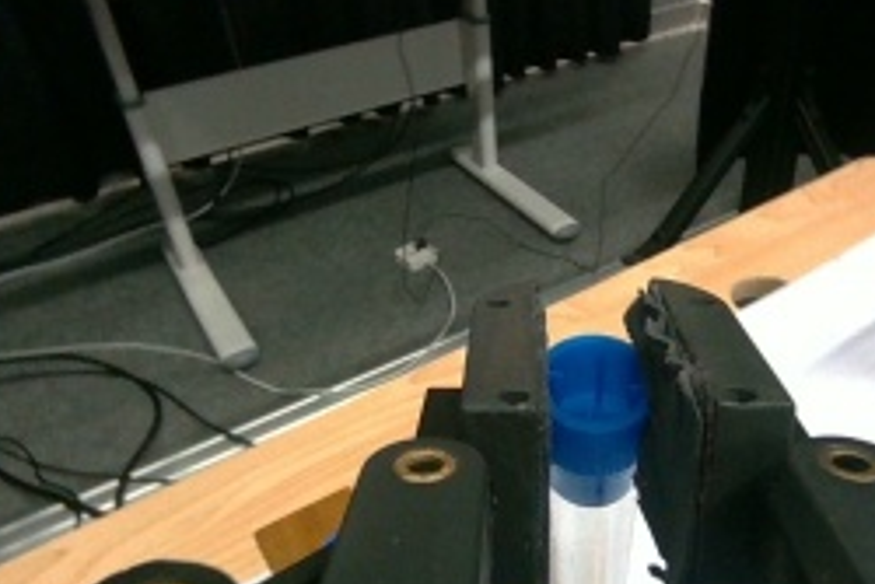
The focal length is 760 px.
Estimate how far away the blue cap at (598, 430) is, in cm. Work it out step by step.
Physical span ≈ 2.2 cm
Edges: (598, 337), (598, 505)
Span in the image = 505 - 337 = 168 px
Depth = focal length * physical span / span in the image = 760 * 2.2 / 168 = 10.0 cm
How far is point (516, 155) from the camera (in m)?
2.049
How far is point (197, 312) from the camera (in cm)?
148.3
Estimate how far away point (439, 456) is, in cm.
7.2
